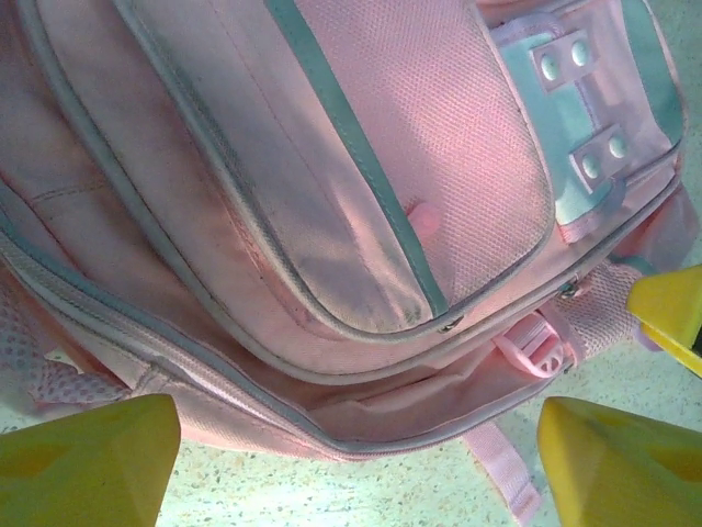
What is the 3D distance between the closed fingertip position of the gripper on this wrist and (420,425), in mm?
112

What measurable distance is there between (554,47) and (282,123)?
17.0cm

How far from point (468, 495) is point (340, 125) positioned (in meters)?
0.245

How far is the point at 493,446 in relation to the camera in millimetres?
285

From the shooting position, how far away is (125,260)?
14.5cm

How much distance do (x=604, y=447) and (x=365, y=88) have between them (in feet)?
0.501

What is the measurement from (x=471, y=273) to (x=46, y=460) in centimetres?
16.0

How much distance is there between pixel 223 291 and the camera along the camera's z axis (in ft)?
0.500

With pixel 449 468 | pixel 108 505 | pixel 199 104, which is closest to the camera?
pixel 108 505

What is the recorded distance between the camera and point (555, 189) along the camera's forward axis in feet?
0.721

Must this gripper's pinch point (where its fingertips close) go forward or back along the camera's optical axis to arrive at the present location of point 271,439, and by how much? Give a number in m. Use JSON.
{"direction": "forward", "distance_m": 0.060}

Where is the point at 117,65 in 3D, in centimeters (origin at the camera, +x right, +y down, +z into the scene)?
(-7.7, -6.5, 13.9)

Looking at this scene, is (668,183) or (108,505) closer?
(108,505)

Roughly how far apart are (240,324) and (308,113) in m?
0.081

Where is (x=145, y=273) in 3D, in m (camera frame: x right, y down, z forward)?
(-0.071, 0.004, 0.147)

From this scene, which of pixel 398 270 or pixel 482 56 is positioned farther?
pixel 482 56

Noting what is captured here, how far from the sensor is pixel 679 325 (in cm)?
16.2

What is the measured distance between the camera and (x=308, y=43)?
0.158 meters

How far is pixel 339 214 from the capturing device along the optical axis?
0.158 m

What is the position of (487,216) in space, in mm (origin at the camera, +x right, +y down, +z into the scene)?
(62, -21, 194)

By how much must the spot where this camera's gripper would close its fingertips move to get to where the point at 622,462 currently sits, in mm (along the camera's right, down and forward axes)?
(41, -3, -28)

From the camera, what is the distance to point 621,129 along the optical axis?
25.7cm

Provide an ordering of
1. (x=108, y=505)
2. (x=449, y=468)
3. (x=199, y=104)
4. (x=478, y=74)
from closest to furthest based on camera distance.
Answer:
(x=108, y=505), (x=199, y=104), (x=478, y=74), (x=449, y=468)

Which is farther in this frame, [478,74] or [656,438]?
[478,74]

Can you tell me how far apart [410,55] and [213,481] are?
0.222m

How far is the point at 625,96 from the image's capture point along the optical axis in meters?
0.266

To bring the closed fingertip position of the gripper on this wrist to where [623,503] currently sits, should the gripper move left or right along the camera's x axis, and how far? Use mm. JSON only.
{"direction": "right", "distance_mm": 41}
